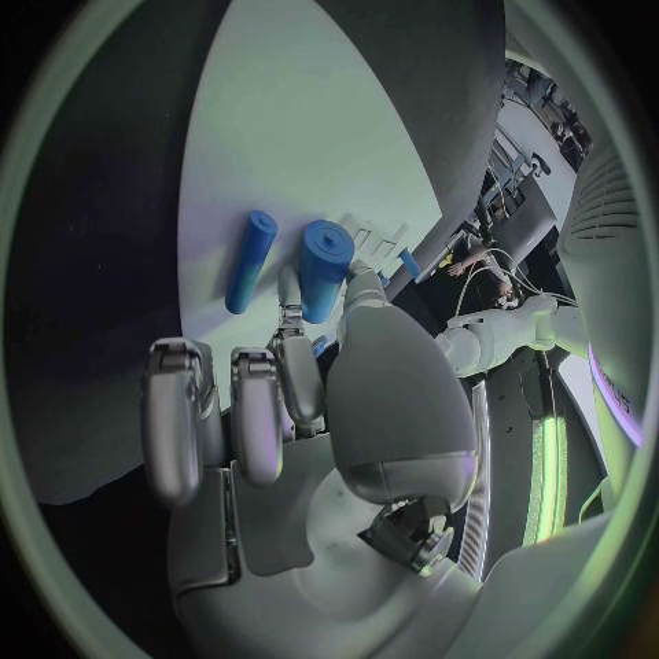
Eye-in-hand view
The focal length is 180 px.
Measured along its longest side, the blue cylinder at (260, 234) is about 0.048 meters.
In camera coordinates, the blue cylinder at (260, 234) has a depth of 0.072 meters.
